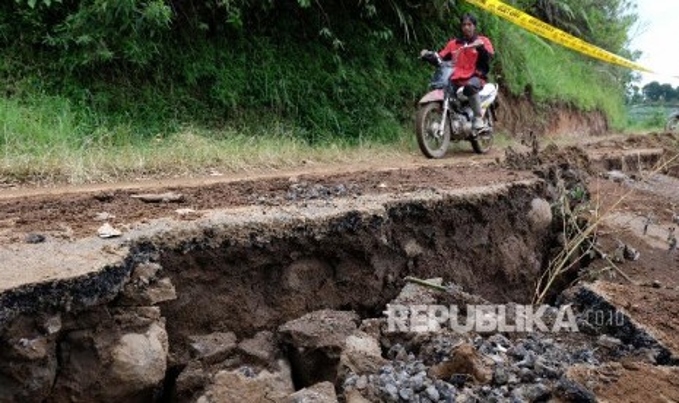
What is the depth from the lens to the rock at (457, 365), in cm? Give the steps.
Opposite edges: (430, 369), (492, 375)
Actual span parallel to the image plane ≈ 21.5 cm
Apparent span = √((492 - 430)² + (375 - 369)²) = 62 px
Focal length ≈ 660 px
Depth = focal length × actual span / apparent span = 660 × 21.5 / 62 = 228.9 cm
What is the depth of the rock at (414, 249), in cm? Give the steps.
Opposite edges: (406, 254), (422, 246)
Actual span parallel to the image plane ≈ 9.7 cm
Apparent span = √((422 - 406)² + (254 - 246)²) = 18 px
Depth = focal length × actual span / apparent span = 660 × 9.7 / 18 = 355.7 cm
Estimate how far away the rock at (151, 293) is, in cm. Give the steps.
Opposite edges: (119, 300), (175, 288)
Actual span parallel to the image plane ≈ 21.0 cm
Apparent span = √((175 - 119)² + (300 - 288)²) = 57 px
Depth = focal length × actual span / apparent span = 660 × 21.0 / 57 = 243.2 cm
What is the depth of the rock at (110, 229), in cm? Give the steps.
Opposite edges: (96, 232), (122, 232)
Actual span parallel to the image plane ≈ 10.0 cm
Apparent span = 122 - 96 = 26 px
Depth = focal length × actual span / apparent span = 660 × 10.0 / 26 = 253.8 cm
